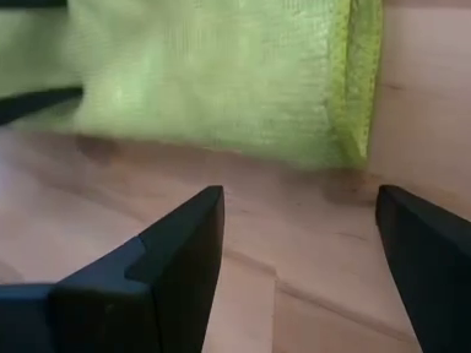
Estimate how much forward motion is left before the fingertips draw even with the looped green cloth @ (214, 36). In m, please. 0.032 m
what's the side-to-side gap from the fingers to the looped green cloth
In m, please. 0.027 m to the left
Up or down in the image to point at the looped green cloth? up
